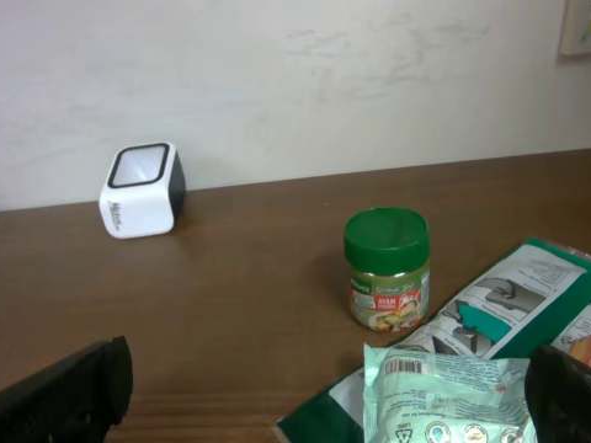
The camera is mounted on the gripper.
Operator: What's the depth to the packet near (442,399)?
Robot: 223 millimetres
Operator: Does the green ribbed lid near (385,234) have a width larger than 30 millimetres?
Robot: yes
Operator: Can you estimate how far the packet near (442,399) is from the green ribbed lid near (385,234)?
Robot: 120 millimetres
